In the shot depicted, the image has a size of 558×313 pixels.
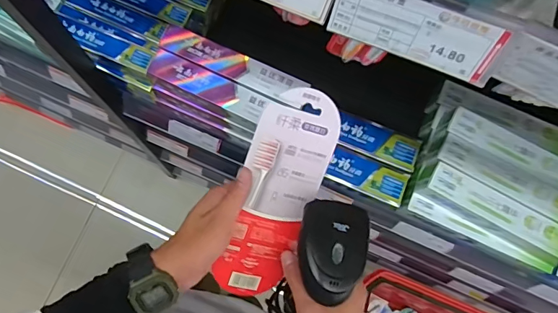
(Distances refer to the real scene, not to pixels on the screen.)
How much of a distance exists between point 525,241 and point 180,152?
0.633 m

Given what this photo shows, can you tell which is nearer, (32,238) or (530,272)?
(530,272)

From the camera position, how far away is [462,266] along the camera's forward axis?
35.20 inches

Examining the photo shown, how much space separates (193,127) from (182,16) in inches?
6.85

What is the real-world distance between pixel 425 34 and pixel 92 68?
1.617 feet

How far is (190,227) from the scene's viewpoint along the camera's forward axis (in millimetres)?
400

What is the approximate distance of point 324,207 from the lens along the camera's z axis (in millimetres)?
408

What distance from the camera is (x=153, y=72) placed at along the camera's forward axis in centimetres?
57.9

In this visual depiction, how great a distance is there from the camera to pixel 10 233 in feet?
6.189

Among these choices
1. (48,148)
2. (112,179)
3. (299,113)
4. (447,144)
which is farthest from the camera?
(48,148)

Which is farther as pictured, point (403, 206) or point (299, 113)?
point (403, 206)

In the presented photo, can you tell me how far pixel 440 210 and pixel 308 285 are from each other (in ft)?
1.134

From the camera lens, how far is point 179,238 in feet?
1.308

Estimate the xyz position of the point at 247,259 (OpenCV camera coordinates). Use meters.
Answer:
(-0.034, 0.107, 0.450)

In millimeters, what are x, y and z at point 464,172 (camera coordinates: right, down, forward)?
(258, 23, 635)

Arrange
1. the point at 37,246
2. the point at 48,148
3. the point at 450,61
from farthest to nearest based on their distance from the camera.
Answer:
the point at 37,246 > the point at 48,148 > the point at 450,61

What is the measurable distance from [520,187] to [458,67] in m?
0.443

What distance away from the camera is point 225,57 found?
59.0cm

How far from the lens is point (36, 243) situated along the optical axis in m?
1.974

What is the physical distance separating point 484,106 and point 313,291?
0.490m

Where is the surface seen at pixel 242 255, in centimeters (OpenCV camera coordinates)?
(-3.8, 10.2, 44.7)

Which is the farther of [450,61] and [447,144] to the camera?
[447,144]

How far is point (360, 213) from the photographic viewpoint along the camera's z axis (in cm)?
41.4
